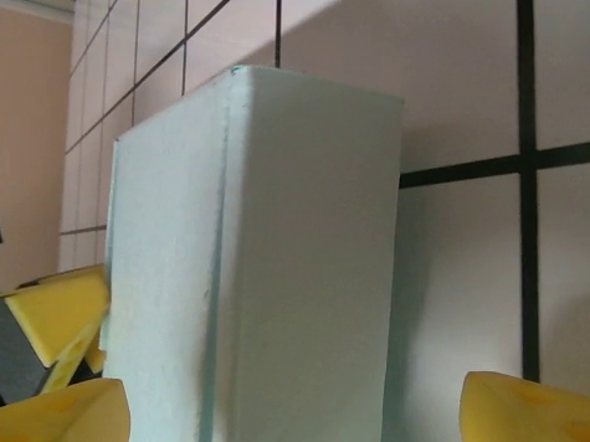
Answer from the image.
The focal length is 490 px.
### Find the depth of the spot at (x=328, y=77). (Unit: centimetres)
The spot at (x=328, y=77) has a depth from the camera of 16.1cm.

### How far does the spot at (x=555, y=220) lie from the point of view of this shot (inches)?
The distance from the camera to the spot at (x=555, y=220) is 3.8in.

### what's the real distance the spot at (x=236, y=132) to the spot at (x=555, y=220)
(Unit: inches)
The direct distance between the spot at (x=236, y=132) and the spot at (x=555, y=220) works out to 2.5in.

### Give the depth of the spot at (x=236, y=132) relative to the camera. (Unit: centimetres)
The spot at (x=236, y=132) is at a depth of 9.5cm.

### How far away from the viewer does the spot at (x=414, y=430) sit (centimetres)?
The spot at (x=414, y=430) is at a depth of 12.3cm.

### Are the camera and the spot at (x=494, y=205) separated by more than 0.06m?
Yep

